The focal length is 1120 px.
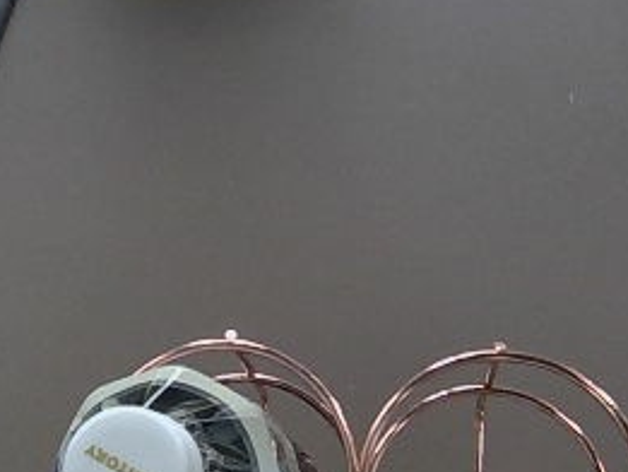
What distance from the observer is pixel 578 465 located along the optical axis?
0.518 meters

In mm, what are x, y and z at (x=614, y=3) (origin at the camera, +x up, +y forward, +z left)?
(122, 623, -158)

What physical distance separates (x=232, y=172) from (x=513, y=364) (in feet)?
0.577

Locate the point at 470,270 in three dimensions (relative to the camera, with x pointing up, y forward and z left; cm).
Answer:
(-1.8, 56.2, -7.7)

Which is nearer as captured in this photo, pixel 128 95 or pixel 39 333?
pixel 39 333

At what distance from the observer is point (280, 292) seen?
1.844 ft

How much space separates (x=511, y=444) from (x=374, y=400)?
6.7cm

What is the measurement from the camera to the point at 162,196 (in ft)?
1.931

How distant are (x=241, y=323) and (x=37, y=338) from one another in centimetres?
10.5

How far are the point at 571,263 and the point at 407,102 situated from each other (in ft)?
0.399

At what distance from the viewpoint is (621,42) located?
0.613m

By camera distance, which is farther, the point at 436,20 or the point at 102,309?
the point at 436,20

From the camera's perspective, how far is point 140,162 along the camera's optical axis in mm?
598

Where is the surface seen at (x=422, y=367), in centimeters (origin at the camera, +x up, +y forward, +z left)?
(-6.3, 54.2, -5.2)

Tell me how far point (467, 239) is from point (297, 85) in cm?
12.7

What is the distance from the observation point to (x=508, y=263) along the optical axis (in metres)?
0.563

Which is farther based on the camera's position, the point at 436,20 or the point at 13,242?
the point at 436,20

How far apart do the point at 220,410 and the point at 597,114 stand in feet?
1.161

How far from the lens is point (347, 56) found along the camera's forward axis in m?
0.619

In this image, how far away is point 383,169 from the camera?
23.18 inches

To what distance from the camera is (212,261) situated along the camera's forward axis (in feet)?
1.875
